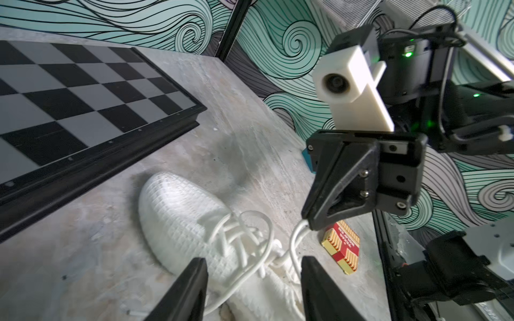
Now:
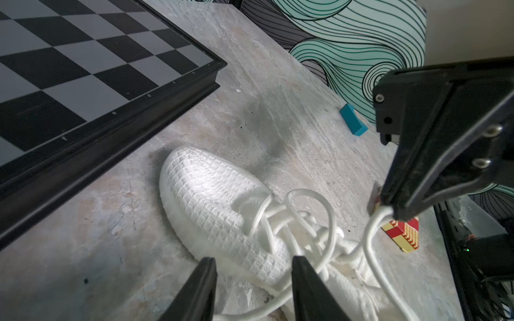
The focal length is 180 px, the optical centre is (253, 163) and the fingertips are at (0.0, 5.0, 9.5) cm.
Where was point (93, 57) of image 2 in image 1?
[98, 98]
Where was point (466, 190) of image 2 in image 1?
[359, 213]
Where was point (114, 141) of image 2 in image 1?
[105, 163]
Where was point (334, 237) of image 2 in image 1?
[271, 244]
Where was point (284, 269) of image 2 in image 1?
[233, 269]
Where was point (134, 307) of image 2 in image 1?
[104, 303]
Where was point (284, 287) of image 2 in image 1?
[231, 283]
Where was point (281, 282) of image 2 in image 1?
[230, 279]
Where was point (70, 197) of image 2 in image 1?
[61, 206]
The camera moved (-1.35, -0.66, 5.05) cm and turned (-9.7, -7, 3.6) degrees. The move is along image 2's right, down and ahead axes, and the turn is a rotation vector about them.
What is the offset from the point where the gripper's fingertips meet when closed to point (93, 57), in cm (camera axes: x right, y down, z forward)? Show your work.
Same point in image 1: (98, 98)
Lens distortion: small
With the camera's turn undone = (98, 98) rotated by (9.7, 7, -3.6) degrees = (119, 79)
Disparity in x = 119 - 93 = 26 px
Pixels from centre = 119 - 253 = -134 px
Depth = (focal length * move right - pixels from centre * move ahead) / disparity = (180 * (-1.35) - (-134) * 5.05) / 26 = (-243 - (-676.7)) / 26 = 433.7 / 26 = 16.7 cm
Right of the camera: about -14.9 cm
Down from the camera: about -9.2 cm
Offset = (right, down, depth) - fingertips = (-14.9, -9.2, 16.7) - (0.0, 5.0, 9.5) = (-14.9, -14.2, 7.2) cm
Between the fingers? no
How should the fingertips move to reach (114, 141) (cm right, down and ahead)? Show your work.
Same point in image 1: (105, 163)
Lens distortion: small
With the camera's turn undone = (105, 163) rotated by (9.7, 7, -3.6) degrees = (137, 142)
Disparity in x = 137 - 114 = 23 px
Pixels from centre = 137 - 253 = -116 px
Depth = (focal length * move right - pixels from centre * move ahead) / disparity = (180 * (-1.35) - (-116) * 5.05) / 23 = (-243 - (-585.8)) / 23 = 342.8 / 23 = 14.9 cm
Right of the camera = (x - centre x) * depth / focal length = (114 - 253) * 14.9 / 180 = -11.5 cm
Down from the camera = (y - centre y) * depth / focal length = (141 - 163) * 14.9 / 180 = -1.8 cm
Offset = (right, down, depth) - fingertips = (-11.5, -1.8, 14.9) - (0.0, 5.0, 9.5) = (-11.5, -6.8, 5.4) cm
Between the fingers? no
